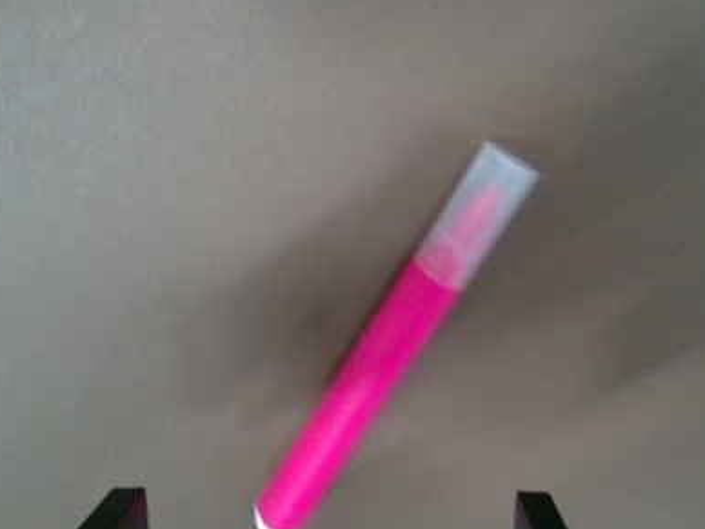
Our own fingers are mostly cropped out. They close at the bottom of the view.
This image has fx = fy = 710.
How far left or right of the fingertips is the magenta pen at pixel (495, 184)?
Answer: 4.0 centimeters to the right.
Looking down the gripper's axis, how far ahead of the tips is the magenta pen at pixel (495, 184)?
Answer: ~2.6 centimeters.
